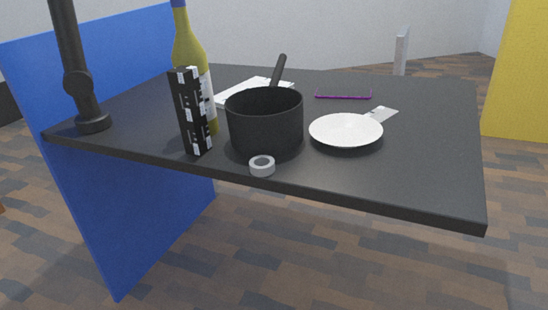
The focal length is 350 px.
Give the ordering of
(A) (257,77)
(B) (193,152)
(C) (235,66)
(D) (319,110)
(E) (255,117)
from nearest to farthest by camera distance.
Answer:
(E) (255,117) → (B) (193,152) → (D) (319,110) → (A) (257,77) → (C) (235,66)

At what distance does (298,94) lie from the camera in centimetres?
76.8

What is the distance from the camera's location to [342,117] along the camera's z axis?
2.683 ft

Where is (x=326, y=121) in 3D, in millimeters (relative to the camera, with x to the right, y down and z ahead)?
(122, -79, 810)

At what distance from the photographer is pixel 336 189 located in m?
0.613

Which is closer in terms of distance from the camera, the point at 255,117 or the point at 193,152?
the point at 255,117

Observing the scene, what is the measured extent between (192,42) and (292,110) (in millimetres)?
253

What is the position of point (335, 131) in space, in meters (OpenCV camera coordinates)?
(0.140, -0.055, 0.791)

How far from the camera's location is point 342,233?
58.67 inches

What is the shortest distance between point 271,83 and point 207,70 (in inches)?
6.06

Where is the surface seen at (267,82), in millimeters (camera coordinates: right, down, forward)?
(-19, -224, 1070)

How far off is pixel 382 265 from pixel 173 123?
0.949 meters

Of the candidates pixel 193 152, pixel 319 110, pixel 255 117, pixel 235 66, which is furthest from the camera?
pixel 235 66

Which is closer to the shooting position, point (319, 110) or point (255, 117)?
point (255, 117)

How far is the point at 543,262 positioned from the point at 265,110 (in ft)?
4.024

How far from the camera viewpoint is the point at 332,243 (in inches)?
56.80

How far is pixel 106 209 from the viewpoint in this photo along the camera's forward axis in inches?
45.35

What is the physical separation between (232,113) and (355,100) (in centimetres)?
39.7

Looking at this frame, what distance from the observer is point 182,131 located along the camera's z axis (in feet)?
2.383

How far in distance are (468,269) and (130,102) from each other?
1315mm

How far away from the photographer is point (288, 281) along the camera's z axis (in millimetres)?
1299

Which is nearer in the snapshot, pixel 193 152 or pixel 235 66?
pixel 193 152

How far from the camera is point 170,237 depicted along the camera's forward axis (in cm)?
148.8
